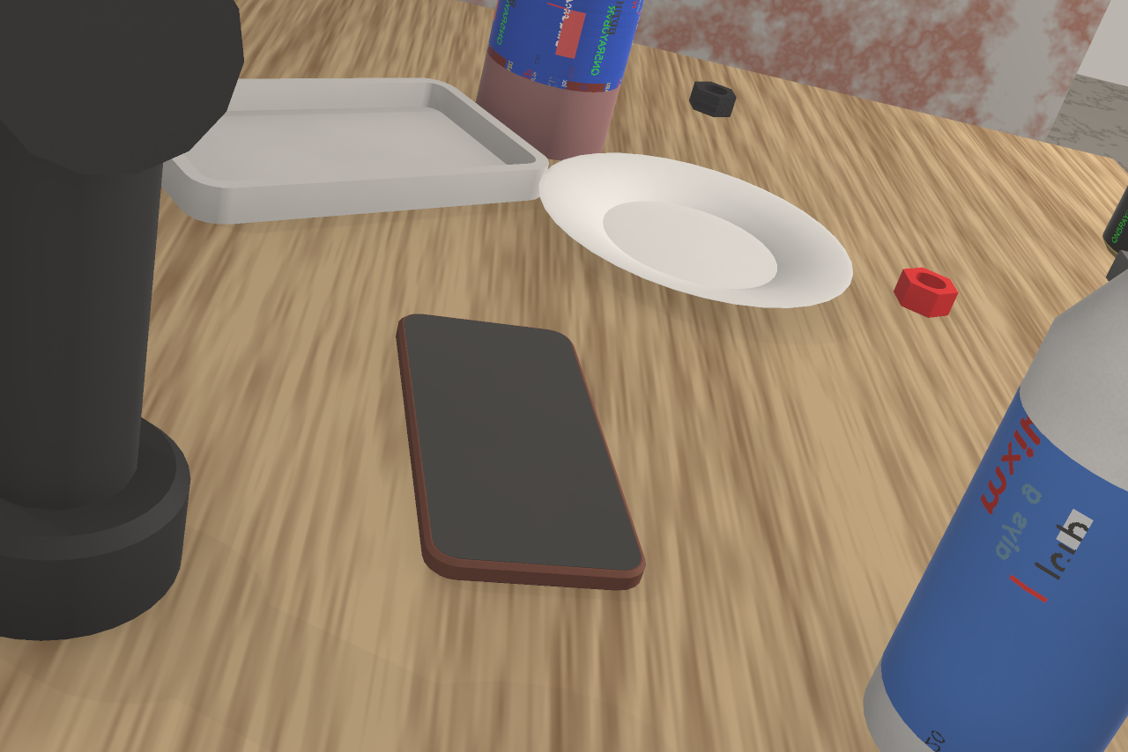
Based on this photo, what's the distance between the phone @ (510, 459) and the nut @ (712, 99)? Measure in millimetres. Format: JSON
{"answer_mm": 448}
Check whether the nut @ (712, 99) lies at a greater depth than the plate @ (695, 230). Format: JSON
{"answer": true}
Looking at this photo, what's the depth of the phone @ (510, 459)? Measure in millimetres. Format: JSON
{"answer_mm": 431}
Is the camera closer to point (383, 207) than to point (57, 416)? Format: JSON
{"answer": false}
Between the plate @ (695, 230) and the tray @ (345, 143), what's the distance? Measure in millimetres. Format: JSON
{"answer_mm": 181}
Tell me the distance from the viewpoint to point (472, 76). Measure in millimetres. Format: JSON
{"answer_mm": 773}
